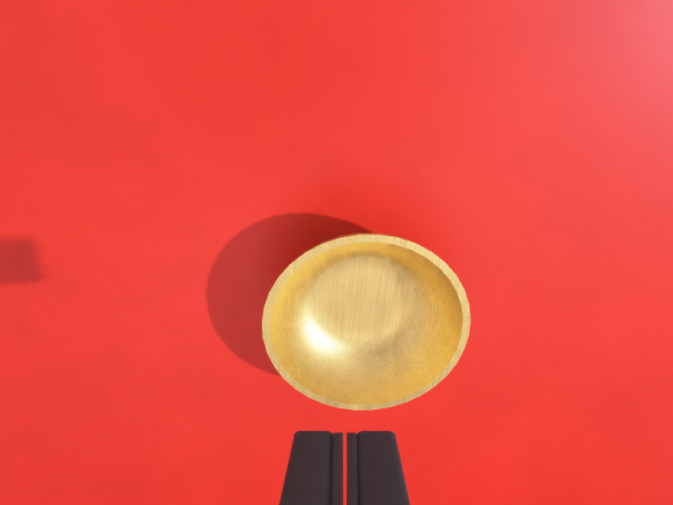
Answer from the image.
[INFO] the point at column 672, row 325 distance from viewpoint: 10 inches
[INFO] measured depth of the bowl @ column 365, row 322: 10 inches
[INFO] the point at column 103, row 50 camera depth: 8 inches
